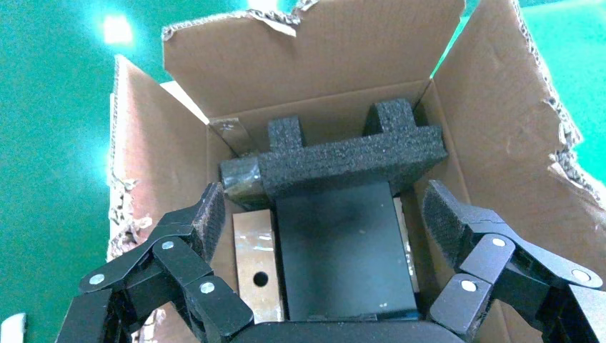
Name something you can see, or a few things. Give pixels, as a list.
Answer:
- dark flat slab (342,250)

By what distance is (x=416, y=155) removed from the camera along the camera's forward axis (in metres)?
0.256
